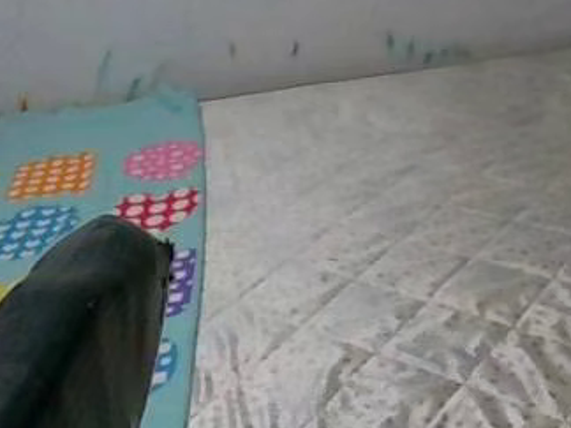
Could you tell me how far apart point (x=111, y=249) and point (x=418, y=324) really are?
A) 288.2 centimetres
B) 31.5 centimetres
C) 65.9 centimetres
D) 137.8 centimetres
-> C)
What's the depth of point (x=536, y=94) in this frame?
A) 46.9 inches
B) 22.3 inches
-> A)
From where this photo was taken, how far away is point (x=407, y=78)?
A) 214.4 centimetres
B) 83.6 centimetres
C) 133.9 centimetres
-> C)
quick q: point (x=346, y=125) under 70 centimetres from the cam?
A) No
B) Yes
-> A)
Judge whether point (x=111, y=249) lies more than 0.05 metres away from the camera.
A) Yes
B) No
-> A)
